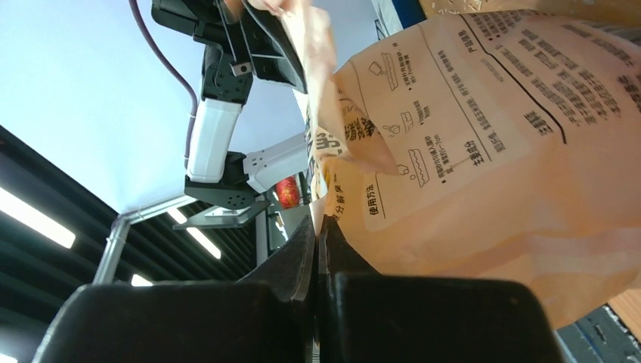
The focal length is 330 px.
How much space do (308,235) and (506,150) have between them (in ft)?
0.30

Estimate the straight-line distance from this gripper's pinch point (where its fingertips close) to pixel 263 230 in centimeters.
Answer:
284.1

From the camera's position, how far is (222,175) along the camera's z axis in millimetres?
543

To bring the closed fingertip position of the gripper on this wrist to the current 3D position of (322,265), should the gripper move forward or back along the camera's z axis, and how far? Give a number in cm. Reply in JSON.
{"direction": "back", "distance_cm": 6.4}

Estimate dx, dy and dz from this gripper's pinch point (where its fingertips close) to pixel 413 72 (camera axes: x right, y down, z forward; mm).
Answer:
(62, -79, 37)

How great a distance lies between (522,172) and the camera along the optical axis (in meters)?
0.13

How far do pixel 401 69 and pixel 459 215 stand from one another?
0.10m

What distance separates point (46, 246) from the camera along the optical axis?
1571 mm

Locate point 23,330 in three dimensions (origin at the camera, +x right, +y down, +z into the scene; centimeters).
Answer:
(-134.3, 69.0, 147.1)

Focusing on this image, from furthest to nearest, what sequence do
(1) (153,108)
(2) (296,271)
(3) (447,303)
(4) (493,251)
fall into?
(1) (153,108) > (4) (493,251) > (2) (296,271) > (3) (447,303)

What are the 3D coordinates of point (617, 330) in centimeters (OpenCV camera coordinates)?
(24.4, 12.3, 26.2)

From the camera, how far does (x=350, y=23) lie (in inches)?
29.47

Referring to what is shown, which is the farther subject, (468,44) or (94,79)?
(94,79)

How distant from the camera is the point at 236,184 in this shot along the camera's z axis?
1.870ft

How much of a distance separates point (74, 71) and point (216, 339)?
0.94 meters

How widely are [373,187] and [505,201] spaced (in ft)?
0.18

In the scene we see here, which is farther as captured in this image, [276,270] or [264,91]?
[264,91]

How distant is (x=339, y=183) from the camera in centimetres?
15.1

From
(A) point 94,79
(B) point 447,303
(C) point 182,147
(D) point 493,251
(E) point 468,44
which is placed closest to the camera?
(B) point 447,303

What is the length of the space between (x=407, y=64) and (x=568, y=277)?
13.3 centimetres

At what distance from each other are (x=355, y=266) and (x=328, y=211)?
0.173ft

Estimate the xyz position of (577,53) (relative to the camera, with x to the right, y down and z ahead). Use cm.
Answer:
(11.9, -5.8, 14.7)

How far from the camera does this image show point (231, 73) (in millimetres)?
386

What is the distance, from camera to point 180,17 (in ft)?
1.10

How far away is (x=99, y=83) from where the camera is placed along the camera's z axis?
767 mm

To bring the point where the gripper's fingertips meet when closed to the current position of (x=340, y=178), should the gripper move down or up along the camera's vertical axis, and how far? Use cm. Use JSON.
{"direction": "up", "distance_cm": 1.8}

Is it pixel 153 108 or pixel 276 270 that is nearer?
pixel 276 270
